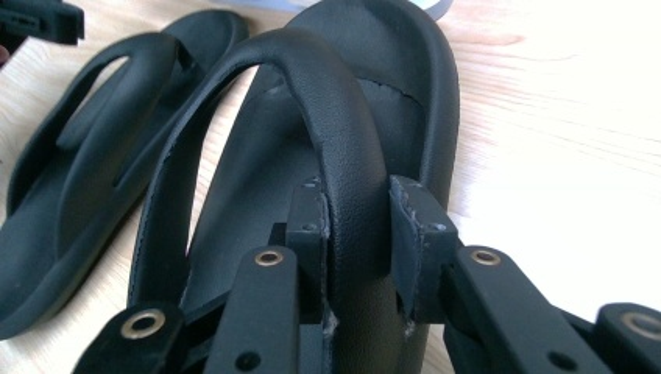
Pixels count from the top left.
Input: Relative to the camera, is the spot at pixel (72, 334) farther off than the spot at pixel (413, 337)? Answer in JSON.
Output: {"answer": true}
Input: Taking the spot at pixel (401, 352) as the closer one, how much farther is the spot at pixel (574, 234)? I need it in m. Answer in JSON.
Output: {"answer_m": 0.050}
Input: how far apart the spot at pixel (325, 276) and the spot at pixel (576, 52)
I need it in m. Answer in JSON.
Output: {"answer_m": 0.189}
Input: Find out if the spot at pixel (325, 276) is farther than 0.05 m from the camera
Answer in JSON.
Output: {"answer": true}
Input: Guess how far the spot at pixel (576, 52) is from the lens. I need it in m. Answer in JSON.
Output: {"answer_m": 0.179}
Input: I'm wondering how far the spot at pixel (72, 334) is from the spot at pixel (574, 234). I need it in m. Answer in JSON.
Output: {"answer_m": 0.299}
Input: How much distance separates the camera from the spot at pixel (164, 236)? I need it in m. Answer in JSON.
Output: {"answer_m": 0.179}
